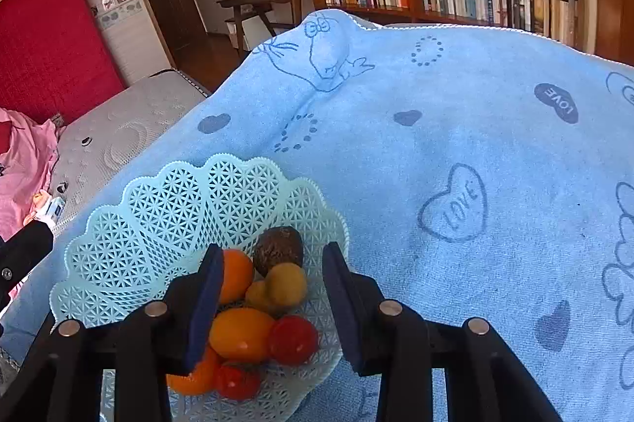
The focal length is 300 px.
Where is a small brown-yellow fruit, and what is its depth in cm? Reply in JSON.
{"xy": [285, 280], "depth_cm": 17.7}
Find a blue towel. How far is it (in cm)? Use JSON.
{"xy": [495, 168], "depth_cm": 21.6}
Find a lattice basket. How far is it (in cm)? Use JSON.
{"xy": [135, 245], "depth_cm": 23.9}
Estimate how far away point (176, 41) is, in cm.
484.9
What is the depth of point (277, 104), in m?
0.328
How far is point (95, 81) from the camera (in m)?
2.703
